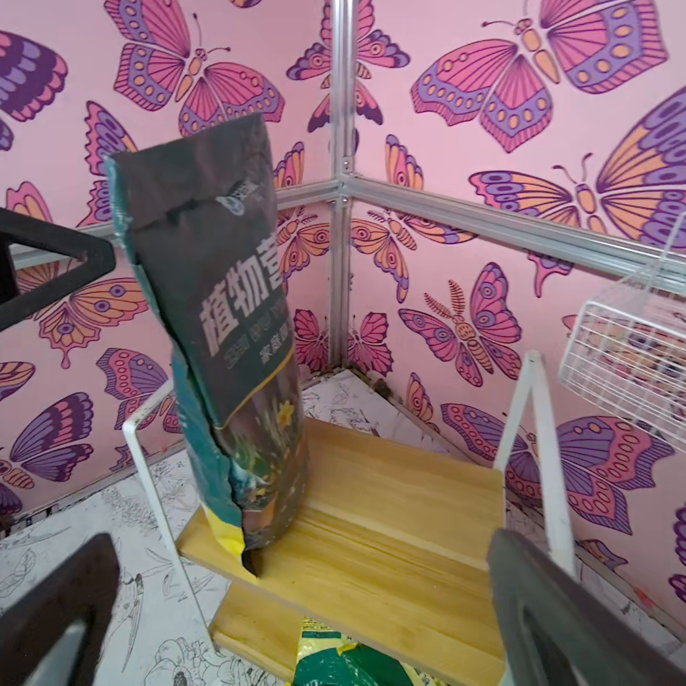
gripper-frame offset to the tall dark green sack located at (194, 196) in centimetres? Digits only. Count right and down and forward as positive. [-6.2, -5.8, 15.6]
